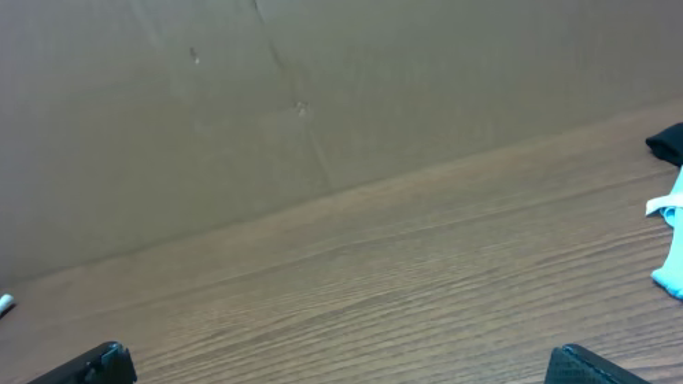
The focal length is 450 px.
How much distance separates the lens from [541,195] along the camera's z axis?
0.464 m

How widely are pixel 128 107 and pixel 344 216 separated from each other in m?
0.331

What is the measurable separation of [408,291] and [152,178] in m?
0.438

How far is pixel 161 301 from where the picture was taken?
1.757ft

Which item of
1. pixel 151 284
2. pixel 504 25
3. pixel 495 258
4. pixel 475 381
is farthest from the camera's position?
pixel 151 284

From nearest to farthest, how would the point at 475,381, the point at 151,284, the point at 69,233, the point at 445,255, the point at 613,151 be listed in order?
the point at 475,381 < the point at 445,255 < the point at 613,151 < the point at 151,284 < the point at 69,233

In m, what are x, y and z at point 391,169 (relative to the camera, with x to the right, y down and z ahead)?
(0.070, -0.031, 0.623)

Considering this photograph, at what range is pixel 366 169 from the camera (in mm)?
626

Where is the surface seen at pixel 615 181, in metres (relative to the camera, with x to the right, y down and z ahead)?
(0.273, -0.010, 0.442)

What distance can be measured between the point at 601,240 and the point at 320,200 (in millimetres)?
367

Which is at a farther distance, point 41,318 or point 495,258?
point 41,318

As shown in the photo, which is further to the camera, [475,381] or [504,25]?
[504,25]

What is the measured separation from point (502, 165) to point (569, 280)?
0.234 metres

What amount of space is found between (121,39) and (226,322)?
38.4 cm

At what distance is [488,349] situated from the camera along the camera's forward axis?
31.2cm

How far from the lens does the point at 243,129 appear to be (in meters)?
0.610

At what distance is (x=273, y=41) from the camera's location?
21.87 inches

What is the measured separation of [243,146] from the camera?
621 millimetres

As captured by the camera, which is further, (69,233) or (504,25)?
(69,233)

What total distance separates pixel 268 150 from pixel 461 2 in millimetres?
308

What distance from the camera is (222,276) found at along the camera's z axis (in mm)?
539

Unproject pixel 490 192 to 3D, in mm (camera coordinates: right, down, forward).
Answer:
(169, 1, 504)

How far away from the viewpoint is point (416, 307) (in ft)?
1.231
